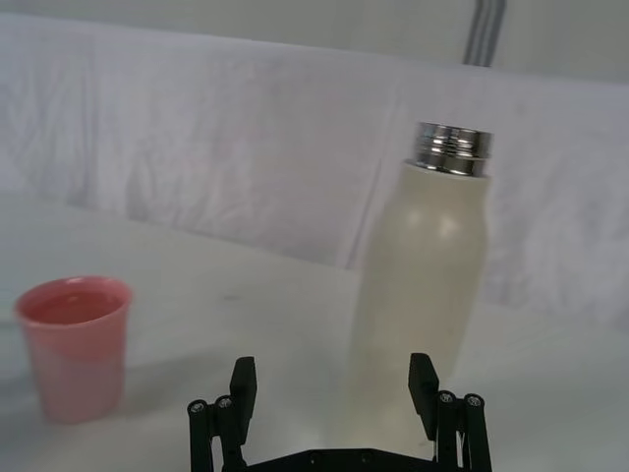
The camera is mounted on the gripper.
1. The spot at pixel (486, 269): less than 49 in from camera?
Yes
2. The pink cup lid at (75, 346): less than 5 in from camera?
No
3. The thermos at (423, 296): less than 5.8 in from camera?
No
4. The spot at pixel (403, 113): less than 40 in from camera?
Yes
